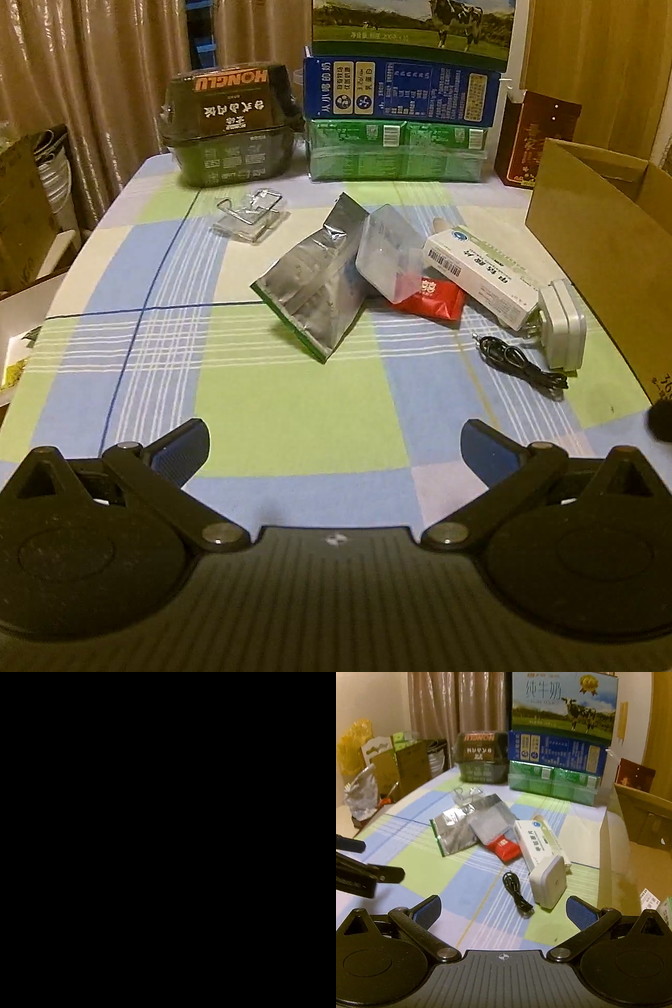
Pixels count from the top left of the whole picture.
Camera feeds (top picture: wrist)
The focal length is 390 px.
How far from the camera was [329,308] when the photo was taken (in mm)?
305

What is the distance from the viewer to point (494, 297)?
31.6 centimetres

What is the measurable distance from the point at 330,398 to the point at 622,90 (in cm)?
96.4

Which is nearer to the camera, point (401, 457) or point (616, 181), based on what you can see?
point (401, 457)

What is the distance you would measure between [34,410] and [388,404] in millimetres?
293

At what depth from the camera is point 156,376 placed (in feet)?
0.93

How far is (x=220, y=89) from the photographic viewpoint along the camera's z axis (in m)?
0.41

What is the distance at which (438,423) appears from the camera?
260 millimetres

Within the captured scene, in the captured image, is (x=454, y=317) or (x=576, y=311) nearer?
(x=576, y=311)

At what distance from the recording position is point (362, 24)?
14.19 inches

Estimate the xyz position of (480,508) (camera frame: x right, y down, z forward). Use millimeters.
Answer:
(29, 34, 68)

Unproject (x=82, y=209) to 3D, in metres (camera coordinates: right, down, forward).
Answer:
(-1.050, -0.519, 1.291)

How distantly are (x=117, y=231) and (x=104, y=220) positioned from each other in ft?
0.17

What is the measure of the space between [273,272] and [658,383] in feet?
1.13

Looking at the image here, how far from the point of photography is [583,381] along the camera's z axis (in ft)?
0.93

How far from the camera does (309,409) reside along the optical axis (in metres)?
0.27

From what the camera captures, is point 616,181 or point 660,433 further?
point 616,181
